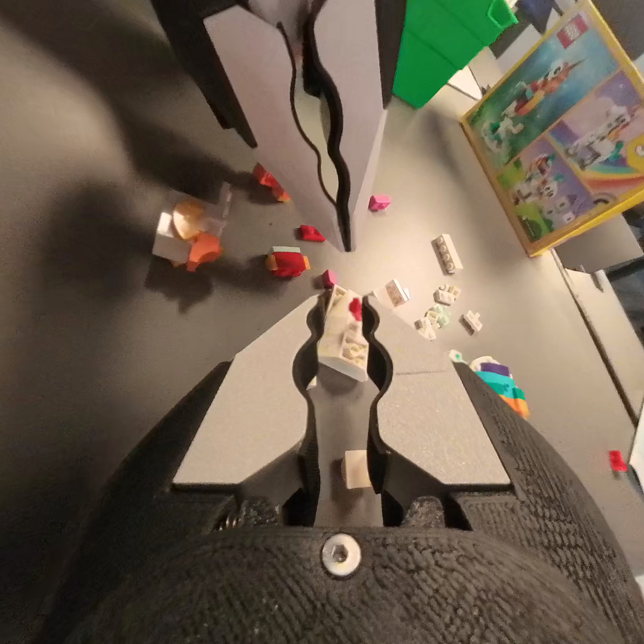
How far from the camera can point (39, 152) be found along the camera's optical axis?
0.142 meters

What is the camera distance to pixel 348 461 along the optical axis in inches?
5.87

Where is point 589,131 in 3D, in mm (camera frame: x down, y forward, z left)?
(-182, 297, -259)

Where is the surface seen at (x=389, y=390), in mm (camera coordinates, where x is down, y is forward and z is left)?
(18, 84, -18)

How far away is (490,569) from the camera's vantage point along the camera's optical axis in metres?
0.046

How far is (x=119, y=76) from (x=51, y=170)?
0.072 m

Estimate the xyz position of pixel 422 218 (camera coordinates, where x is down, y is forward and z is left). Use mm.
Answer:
(-87, 273, -87)

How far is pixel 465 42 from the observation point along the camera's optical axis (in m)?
0.285

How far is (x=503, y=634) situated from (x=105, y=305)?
0.147 meters

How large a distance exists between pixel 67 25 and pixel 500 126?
38.6 centimetres

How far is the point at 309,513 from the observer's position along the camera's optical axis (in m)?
0.136

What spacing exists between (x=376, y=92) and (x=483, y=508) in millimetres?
151

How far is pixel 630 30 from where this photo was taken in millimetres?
1386

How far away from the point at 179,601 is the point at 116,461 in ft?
0.275

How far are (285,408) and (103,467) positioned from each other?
74 mm

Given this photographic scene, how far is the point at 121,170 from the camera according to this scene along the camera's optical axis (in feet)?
0.512

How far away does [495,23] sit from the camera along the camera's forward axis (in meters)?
0.272

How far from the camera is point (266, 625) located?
0.141 feet
